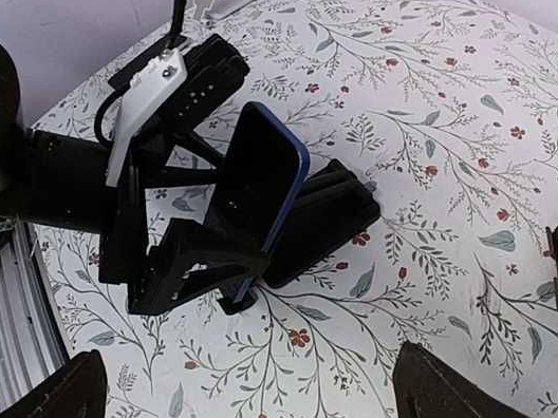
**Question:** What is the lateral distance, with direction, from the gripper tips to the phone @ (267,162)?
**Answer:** 0.5 in to the right

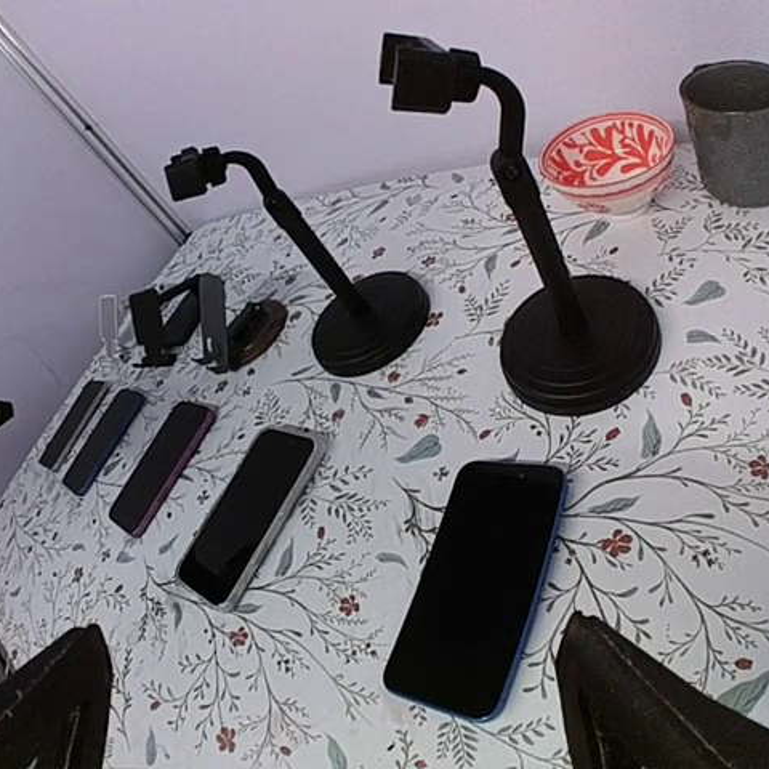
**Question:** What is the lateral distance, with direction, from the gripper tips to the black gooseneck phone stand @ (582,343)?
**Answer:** 6.4 in to the right

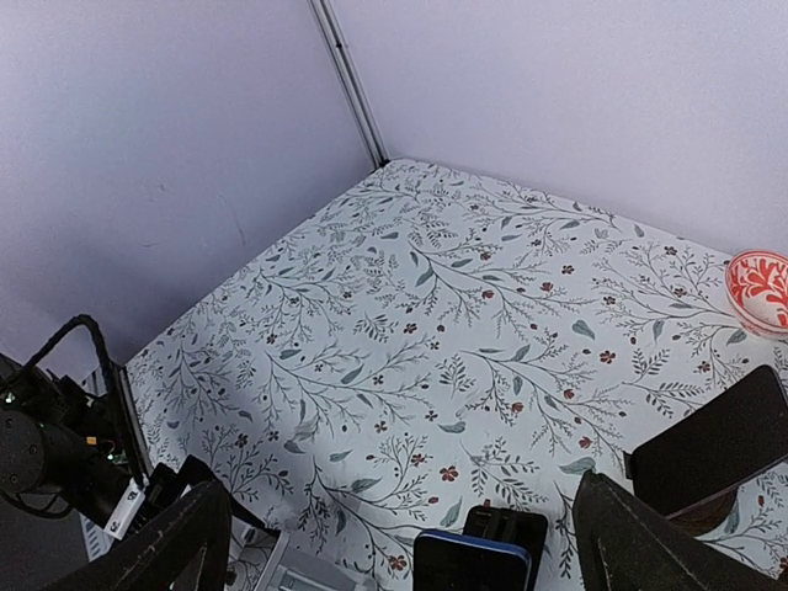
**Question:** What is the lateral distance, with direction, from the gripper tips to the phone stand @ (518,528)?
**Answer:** 3.8 in to the right

